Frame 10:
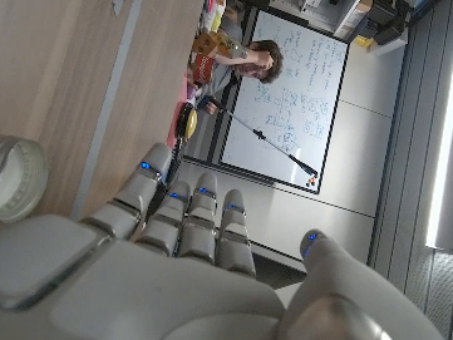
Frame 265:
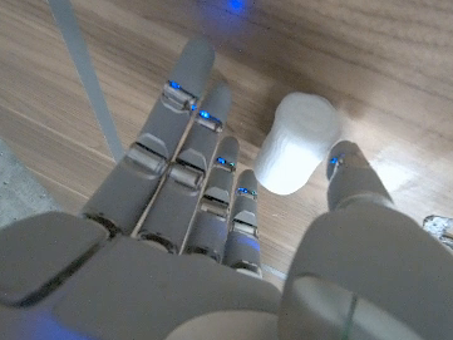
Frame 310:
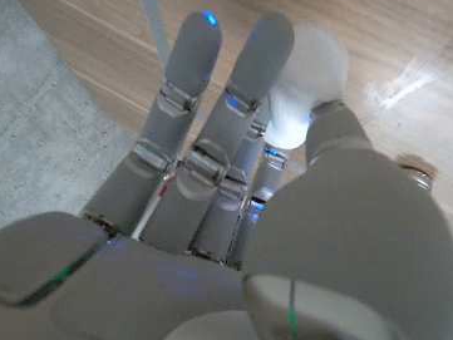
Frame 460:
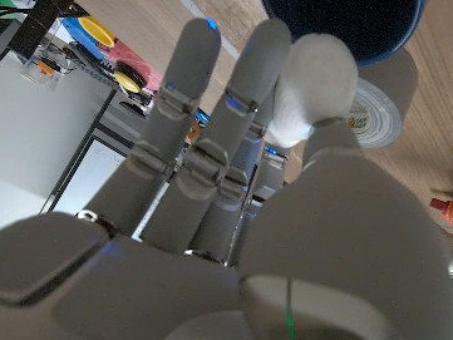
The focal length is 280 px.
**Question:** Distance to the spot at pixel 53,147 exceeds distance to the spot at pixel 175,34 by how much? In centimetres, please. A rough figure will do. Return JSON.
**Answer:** {"value_cm": 157}

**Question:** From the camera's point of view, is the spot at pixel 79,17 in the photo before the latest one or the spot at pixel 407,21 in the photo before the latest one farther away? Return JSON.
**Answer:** {"value": "spot at pixel 79,17 in the photo before the latest one"}

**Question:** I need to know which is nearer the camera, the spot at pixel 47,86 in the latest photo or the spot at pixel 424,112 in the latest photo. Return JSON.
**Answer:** {"value": "spot at pixel 424,112 in the latest photo"}

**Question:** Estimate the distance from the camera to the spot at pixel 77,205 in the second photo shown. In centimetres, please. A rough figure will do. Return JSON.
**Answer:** {"value_cm": 53}

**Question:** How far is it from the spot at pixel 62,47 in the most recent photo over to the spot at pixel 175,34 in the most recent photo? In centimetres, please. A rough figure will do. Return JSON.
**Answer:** {"value_cm": 85}

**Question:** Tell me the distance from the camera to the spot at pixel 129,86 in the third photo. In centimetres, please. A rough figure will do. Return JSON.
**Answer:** {"value_cm": 43}

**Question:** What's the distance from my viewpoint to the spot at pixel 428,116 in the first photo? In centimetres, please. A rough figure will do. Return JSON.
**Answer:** {"value_cm": 201}

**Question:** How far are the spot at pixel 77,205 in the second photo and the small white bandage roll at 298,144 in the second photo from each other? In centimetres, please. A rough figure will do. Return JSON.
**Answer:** {"value_cm": 51}

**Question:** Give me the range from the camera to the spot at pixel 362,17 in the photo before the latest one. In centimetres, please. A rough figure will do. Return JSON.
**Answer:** {"value_cm": 16}

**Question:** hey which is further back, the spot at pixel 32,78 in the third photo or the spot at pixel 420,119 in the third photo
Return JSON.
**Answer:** {"value": "spot at pixel 32,78 in the third photo"}

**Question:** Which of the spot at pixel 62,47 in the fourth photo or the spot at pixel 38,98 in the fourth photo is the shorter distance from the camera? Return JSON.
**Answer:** {"value": "spot at pixel 62,47 in the fourth photo"}

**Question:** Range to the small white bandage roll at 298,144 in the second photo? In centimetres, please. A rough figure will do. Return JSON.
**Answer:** {"value_cm": 13}

